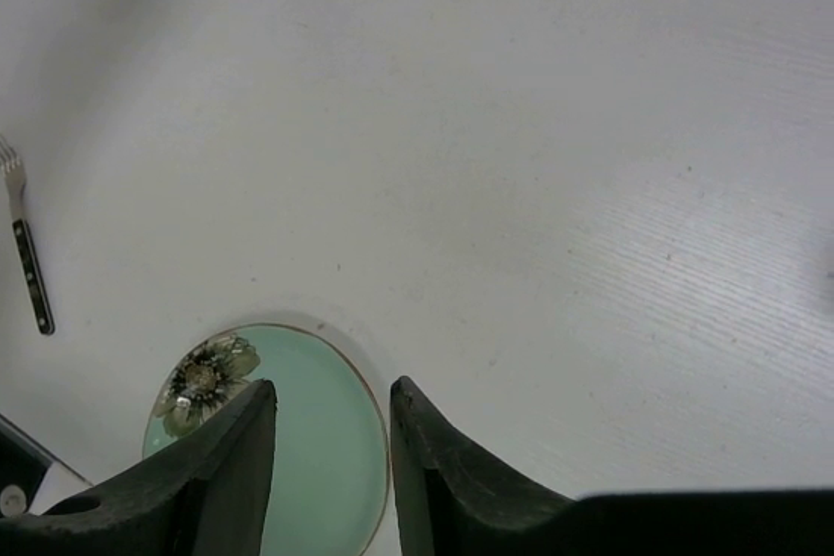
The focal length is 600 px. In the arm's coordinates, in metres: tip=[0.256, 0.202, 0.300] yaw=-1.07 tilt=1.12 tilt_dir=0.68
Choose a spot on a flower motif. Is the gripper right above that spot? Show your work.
Flower motif: pixel (206, 381)
Where the gripper would land: (483, 419)
Gap right in the image ≈ -0.206 m
Gap up in the image ≈ 0.032 m
Image right, in the arm's axes = (cos(yaw), sin(yaw)) = (cos(-1.07), sin(-1.07)) = (0.480, -0.877)
Image up, in the arm's axes = (-sin(yaw), cos(yaw)) = (0.877, 0.480)
Move = gap right × image right + gap up × image up = -0.206 × (0.480, -0.877) + 0.032 × (0.877, 0.480) = (-0.071, 0.196) m
Goal = tip + move = (0.256, 0.202) + (-0.071, 0.196) = (0.185, 0.398) m
Length of the move = √((-0.071)² + 0.196²) = 0.208 m
Lined up (within 0.02 m)? 0.208 ≥ 0.02, so no
